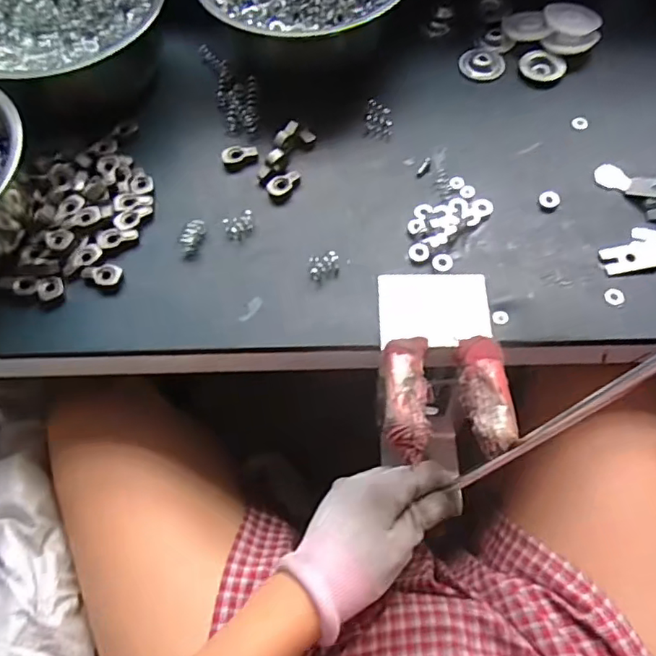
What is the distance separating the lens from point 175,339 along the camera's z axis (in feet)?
1.286

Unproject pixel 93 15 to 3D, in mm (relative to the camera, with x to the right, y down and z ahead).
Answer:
(-210, -279, 490)

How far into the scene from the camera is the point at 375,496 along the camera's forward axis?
35.5 cm

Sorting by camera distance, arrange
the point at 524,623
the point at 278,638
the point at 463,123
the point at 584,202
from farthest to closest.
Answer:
1. the point at 463,123
2. the point at 584,202
3. the point at 524,623
4. the point at 278,638

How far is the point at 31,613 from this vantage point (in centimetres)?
38.2

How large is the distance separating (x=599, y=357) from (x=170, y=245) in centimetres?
33.3

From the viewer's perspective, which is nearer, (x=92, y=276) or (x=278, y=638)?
(x=278, y=638)

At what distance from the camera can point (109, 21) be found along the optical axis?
488 mm

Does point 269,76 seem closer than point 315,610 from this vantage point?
No

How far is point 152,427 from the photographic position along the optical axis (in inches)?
18.21

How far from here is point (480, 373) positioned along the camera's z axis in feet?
1.077

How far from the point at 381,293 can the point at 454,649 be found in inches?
9.66

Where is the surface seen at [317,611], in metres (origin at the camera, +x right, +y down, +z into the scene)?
(-0.006, 0.168, 0.324)

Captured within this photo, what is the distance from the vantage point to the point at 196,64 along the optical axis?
505mm

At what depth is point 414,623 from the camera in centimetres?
37.9

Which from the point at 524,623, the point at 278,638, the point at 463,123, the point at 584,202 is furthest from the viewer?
the point at 463,123

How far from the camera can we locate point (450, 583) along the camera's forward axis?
0.426m

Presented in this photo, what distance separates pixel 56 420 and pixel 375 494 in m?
0.276

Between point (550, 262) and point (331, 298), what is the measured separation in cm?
16.2

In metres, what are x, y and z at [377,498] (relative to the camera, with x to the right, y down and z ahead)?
(0.032, 0.110, 0.354)

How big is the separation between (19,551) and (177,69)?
42.2 centimetres

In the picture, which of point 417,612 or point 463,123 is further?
point 463,123

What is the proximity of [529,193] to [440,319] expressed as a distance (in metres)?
0.137
